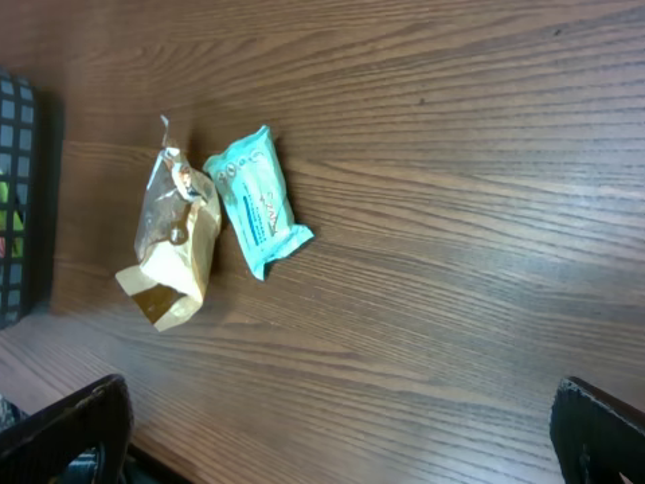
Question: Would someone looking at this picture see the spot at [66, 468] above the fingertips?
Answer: No

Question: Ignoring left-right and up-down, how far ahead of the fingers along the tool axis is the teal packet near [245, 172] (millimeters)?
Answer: 323 millimeters

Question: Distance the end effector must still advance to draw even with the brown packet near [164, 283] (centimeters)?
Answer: 29.0 centimeters

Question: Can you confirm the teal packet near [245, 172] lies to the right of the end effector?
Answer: No

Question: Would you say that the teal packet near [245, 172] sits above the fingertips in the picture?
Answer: Yes

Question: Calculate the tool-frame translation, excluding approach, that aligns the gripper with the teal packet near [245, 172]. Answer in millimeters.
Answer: Left by 90 millimeters / down by 40 millimeters

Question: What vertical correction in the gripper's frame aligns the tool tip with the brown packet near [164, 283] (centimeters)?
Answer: Down by 14.0 centimeters

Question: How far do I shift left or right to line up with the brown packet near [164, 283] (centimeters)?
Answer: Left by 17.0 centimeters

